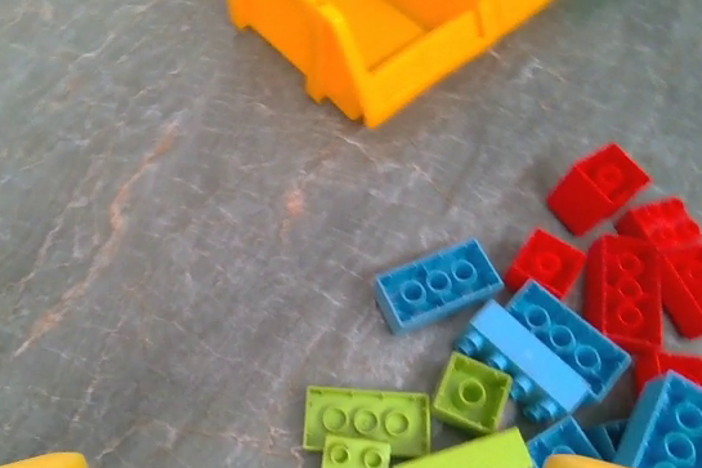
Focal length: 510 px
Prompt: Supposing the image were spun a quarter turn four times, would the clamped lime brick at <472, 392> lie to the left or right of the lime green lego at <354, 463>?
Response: right

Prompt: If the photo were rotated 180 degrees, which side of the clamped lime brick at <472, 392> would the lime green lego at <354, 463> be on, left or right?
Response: right

